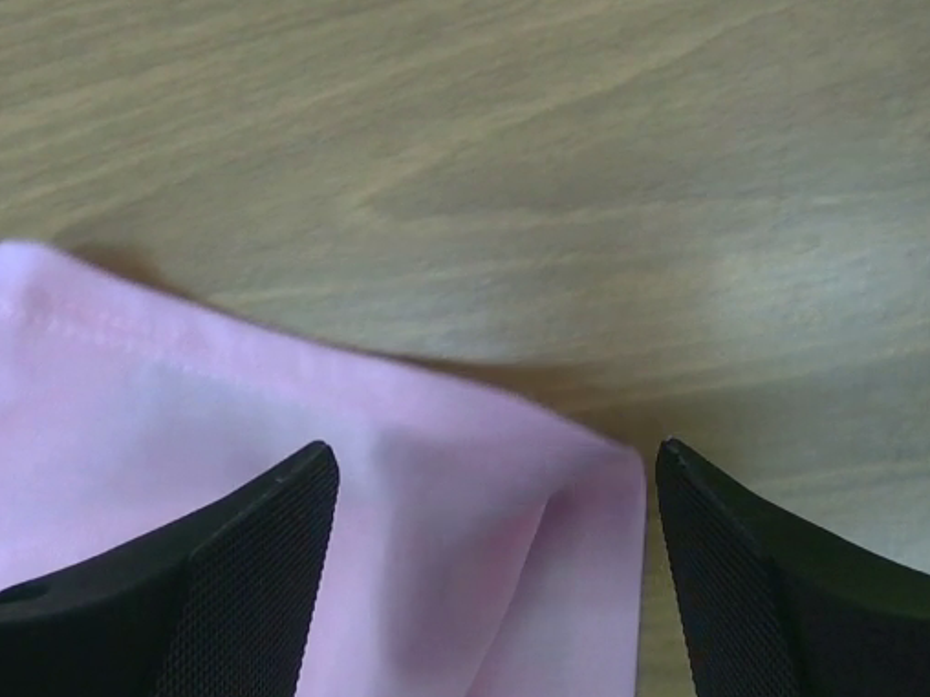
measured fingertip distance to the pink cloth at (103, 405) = 4in.
